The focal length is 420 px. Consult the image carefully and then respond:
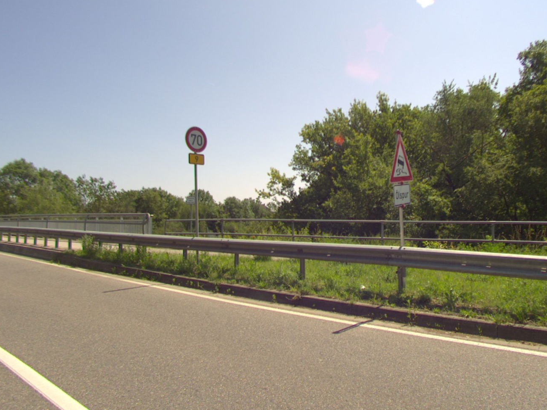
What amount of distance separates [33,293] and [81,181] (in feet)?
204

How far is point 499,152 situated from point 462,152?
12.3 ft

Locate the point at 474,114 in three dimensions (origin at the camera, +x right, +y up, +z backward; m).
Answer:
(10.68, 4.65, -21.65)

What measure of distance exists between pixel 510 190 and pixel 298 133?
16991 millimetres

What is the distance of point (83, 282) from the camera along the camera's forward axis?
9808 millimetres

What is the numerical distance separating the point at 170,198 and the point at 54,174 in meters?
22.6

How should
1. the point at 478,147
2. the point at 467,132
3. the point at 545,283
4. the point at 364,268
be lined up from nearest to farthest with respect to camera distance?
the point at 545,283
the point at 364,268
the point at 478,147
the point at 467,132

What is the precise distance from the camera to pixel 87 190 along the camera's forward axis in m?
65.9

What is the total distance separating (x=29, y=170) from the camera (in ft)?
189

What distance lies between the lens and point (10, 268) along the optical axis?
41.7ft

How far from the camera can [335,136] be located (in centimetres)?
2711

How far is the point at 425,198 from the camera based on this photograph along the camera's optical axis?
21673mm

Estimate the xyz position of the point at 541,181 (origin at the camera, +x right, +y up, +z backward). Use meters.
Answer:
(11.43, 0.98, -17.15)

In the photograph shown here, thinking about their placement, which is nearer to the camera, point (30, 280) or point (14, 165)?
point (30, 280)

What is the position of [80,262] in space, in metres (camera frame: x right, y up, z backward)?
(-5.66, -1.66, -12.98)

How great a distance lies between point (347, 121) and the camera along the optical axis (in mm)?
26950

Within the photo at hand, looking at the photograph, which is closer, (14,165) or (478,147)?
(478,147)

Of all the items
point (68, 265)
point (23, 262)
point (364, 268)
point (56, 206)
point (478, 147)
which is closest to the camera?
point (364, 268)

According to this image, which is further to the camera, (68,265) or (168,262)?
(68,265)

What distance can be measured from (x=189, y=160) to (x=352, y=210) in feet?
44.1

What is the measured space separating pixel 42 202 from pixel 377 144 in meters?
41.6

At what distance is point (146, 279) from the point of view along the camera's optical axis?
10112mm

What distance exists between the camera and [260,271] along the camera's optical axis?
8657 millimetres
